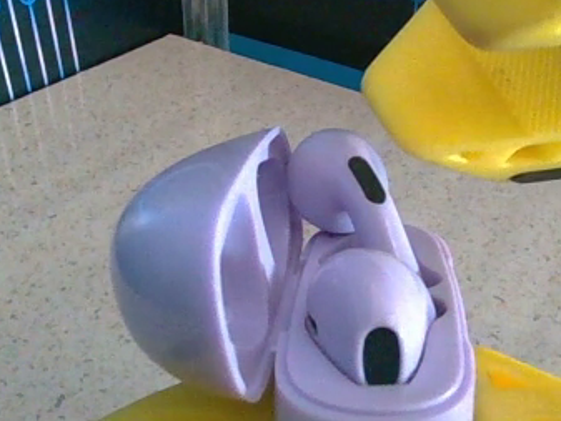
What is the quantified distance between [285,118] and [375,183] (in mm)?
505

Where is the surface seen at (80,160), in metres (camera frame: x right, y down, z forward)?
(-0.154, -0.040, 0.526)

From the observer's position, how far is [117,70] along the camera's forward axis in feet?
2.156

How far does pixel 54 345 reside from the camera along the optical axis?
0.378m

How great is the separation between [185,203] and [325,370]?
0.81 inches

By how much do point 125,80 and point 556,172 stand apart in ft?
1.878

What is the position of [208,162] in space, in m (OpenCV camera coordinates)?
(-0.008, -0.005, 0.073)

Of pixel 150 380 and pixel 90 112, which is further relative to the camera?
pixel 90 112

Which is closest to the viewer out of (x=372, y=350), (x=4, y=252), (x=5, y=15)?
(x=372, y=350)

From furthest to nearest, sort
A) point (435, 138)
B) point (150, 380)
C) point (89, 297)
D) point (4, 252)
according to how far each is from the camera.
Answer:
point (4, 252) > point (89, 297) > point (150, 380) > point (435, 138)

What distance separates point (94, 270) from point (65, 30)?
0.984ft

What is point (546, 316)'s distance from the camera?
0.389 meters

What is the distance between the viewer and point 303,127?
57.3 centimetres

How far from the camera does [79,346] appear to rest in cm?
37.8

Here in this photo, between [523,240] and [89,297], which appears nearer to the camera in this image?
[89,297]

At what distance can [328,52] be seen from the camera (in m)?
0.703

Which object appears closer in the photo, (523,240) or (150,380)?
(150,380)

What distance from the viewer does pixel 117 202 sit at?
484 mm

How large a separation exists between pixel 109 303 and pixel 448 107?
338mm

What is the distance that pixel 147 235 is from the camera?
6.4cm

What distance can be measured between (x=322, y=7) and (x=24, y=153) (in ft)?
1.086

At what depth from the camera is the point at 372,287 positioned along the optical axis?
0.063 meters

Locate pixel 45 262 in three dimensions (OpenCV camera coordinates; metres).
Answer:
(-0.146, 0.031, 0.432)
